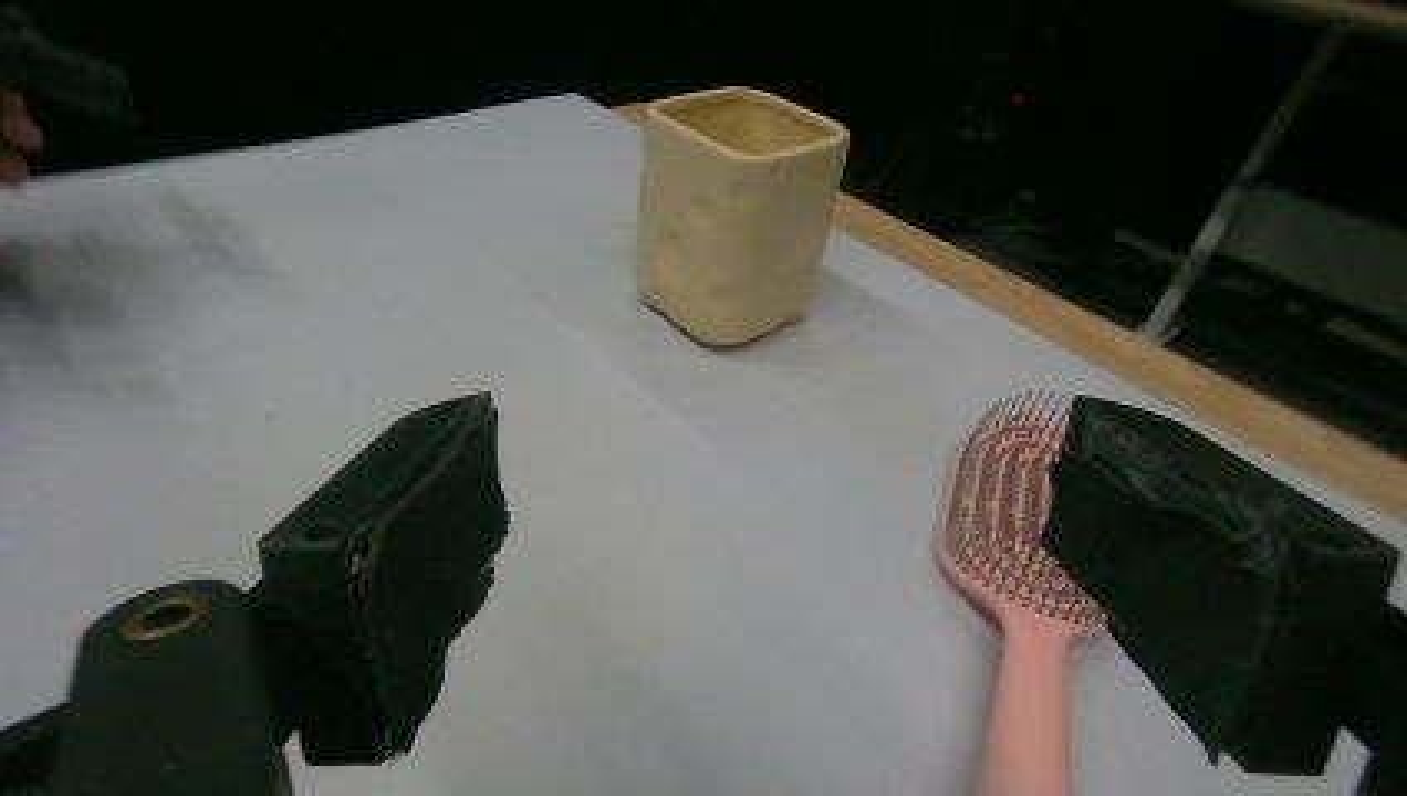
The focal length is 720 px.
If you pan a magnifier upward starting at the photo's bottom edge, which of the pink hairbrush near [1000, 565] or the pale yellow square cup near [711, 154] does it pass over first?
The pink hairbrush.
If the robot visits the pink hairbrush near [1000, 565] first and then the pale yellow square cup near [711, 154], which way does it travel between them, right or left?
Left.
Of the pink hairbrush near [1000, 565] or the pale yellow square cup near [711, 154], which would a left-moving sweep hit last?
The pale yellow square cup.
